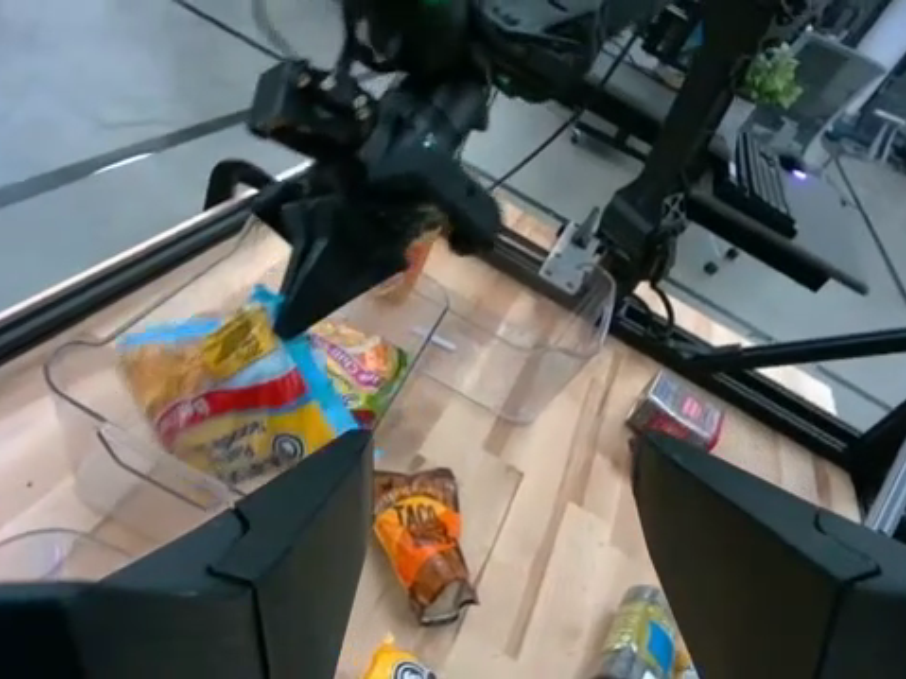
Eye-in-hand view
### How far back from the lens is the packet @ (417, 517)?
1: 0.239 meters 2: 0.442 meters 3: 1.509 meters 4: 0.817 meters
2

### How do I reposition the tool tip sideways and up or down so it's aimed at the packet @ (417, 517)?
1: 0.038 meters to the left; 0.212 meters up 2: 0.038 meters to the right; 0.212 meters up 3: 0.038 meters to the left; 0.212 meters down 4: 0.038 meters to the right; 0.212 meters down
3

